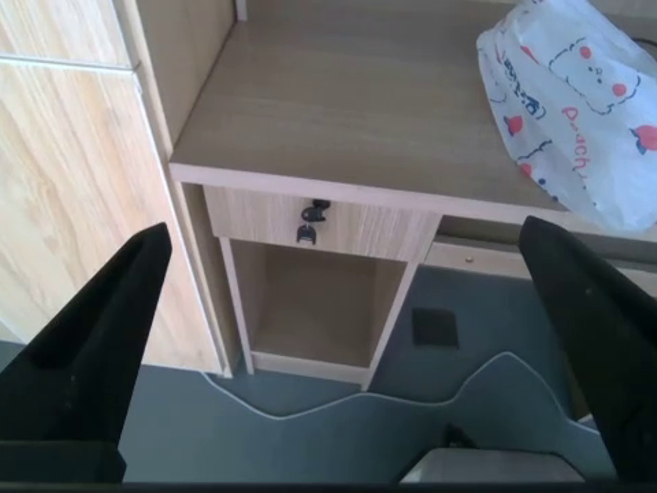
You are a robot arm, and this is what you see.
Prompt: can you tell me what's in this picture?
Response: it's a view between two black gripper fingers of a light wood desk with a small drawer and open cubby under it, a white printed bag on top, and a pale cable running across the dark floor.

Prompt: Check which of the drawer @ (322, 218) and the surface at (279, 447) is farther from the camera.
Response: surface at (279, 447)

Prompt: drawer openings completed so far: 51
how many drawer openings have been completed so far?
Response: 51 drawer openings

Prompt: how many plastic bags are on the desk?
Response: there's one plastic bag on the desk.

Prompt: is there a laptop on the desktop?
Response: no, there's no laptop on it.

Prompt: Less than 100 cm between the lens and the surface at (437, 125)? Yes or no?
Response: yes

